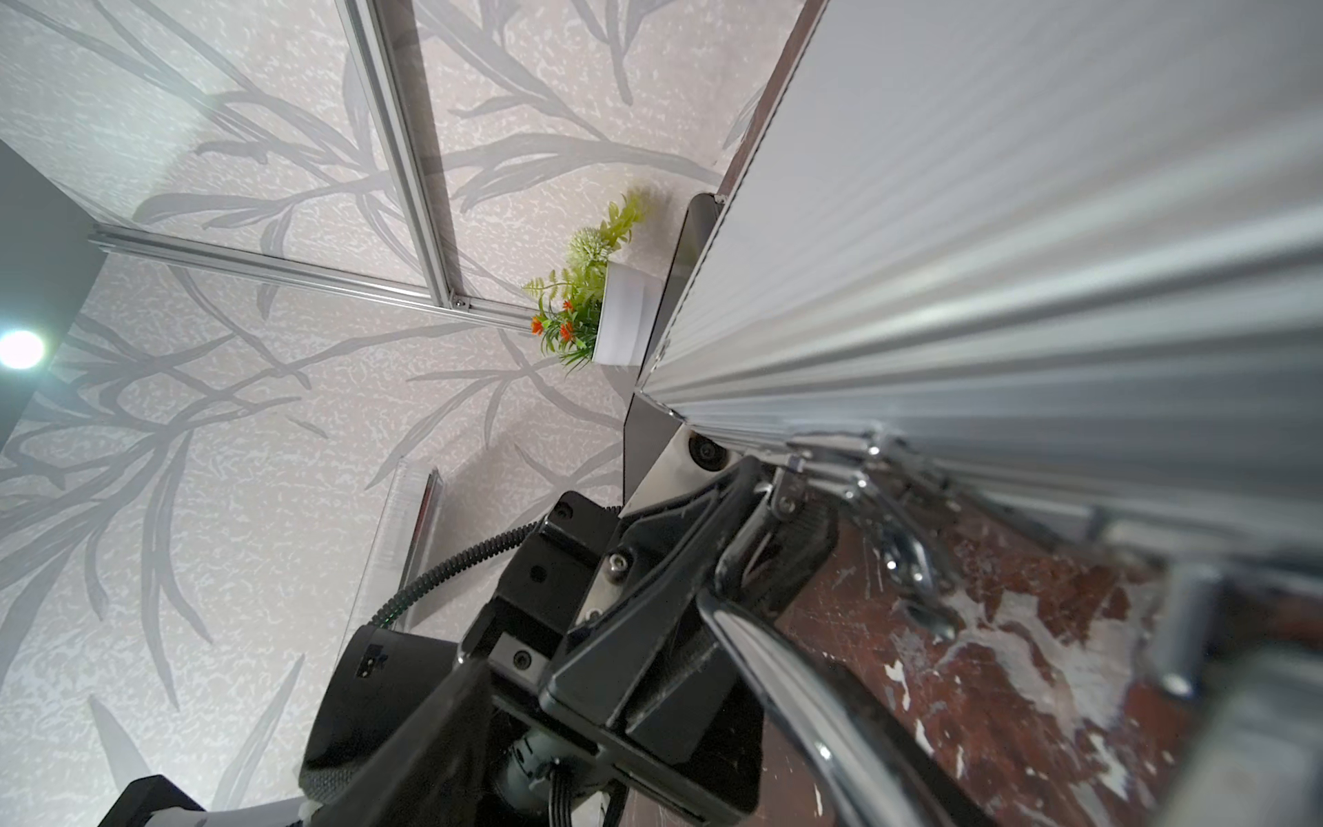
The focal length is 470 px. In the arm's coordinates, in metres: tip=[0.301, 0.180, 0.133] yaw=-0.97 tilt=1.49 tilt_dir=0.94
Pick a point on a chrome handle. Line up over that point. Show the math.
Chrome handle: pixel (773, 644)
Spot straight below the gripper: (1142, 726)
Error right in the picture ≈ 0.015 m, after correcting for the viewing angle (in raw pixels, the point is left of the landing spot)
Error up in the picture ≈ 0.004 m
Picture right, in the arm's axes = (cos(yaw), sin(yaw)) = (cos(-0.97), sin(-0.97)) = (0.565, -0.825)
Picture up, in the arm's axes = (-sin(yaw), cos(yaw)) = (0.825, 0.565)
Move = error right * picture right + error up * picture up = 0.015 * (0.565, -0.825) + 0.004 * (0.825, 0.565) = (0.012, -0.010) m
New position = tip + move = (0.301, 0.180) + (0.012, -0.010) = (0.313, 0.170) m
Length of the move = sqrt(0.012^2 + (-0.010)^2) = 0.016 m
Already lined up (within 0.02 m)? 0.016 < 0.02, so yes
